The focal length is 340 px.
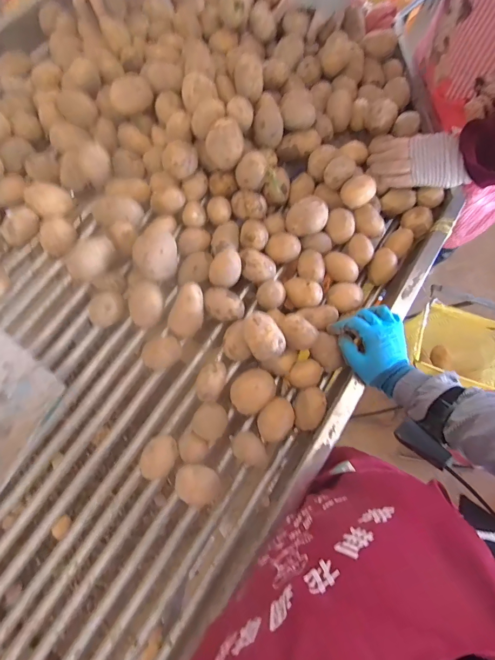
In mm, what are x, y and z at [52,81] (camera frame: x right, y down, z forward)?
(-398, -508, 690)

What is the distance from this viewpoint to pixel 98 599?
19.39 inches

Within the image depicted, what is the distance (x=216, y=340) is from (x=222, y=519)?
0.284m

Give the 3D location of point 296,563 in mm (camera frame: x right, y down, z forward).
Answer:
(44, 208, 301)

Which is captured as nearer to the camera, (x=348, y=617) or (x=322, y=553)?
(x=348, y=617)

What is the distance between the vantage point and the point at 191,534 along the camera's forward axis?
51.8 cm

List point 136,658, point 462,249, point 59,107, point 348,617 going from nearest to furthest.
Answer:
point 348,617
point 136,658
point 59,107
point 462,249

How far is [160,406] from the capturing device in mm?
568

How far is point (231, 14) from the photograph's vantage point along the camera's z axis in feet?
2.322

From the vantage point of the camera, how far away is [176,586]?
49.7 centimetres

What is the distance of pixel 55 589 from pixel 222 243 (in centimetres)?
59.2

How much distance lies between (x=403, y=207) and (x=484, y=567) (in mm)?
614

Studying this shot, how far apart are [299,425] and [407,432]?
0.155 meters

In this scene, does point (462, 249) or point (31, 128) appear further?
point (462, 249)

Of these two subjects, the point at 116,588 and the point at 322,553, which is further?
the point at 116,588

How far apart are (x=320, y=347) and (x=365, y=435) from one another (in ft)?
2.691

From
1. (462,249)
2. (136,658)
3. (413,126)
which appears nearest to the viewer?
(136,658)

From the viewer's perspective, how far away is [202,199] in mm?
666

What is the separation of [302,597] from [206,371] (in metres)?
0.330

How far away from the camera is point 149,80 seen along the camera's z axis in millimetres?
646

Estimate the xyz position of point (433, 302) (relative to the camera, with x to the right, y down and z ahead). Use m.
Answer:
(0.391, -0.058, 0.708)

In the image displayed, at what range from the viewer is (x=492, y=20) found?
519 millimetres

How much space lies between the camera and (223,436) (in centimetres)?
55.0
